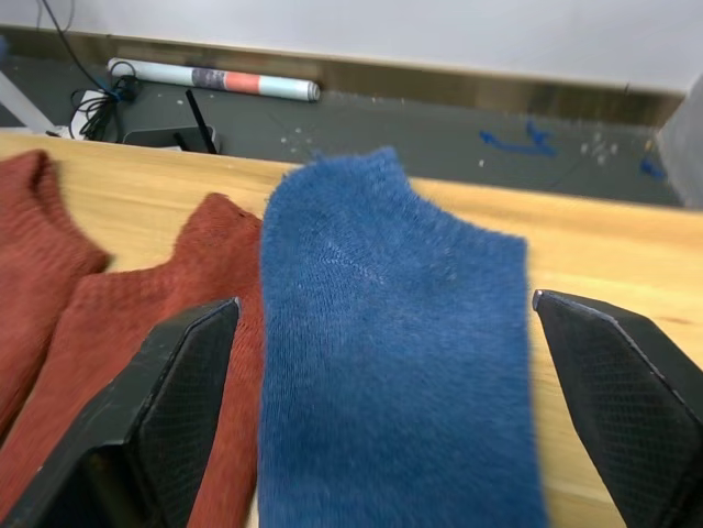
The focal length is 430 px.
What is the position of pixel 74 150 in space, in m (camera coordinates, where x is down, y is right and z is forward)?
(-0.059, -0.147, 0.224)

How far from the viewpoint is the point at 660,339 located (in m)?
0.071

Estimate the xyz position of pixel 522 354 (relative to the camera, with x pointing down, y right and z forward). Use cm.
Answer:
(3.0, 5.5, 13.7)

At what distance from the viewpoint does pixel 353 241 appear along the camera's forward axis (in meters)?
0.163

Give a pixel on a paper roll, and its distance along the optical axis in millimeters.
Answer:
(214,77), 1074 millimeters

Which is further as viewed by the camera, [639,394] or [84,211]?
[84,211]

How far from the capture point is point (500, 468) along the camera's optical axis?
122 mm

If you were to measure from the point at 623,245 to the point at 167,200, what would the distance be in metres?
0.196

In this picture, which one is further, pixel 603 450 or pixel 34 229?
pixel 34 229

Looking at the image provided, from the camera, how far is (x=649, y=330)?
0.241 ft

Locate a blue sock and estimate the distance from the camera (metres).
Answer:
(383, 330), 0.145 metres

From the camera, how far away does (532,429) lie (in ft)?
0.412

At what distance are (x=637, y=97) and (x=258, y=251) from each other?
104.3 cm

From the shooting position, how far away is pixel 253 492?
13.1cm

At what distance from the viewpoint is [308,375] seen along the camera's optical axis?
0.462 feet

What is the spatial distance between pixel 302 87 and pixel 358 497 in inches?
40.73

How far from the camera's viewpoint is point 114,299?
177mm

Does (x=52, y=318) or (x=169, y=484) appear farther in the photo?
(x=52, y=318)

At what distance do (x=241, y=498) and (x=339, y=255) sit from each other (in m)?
0.086
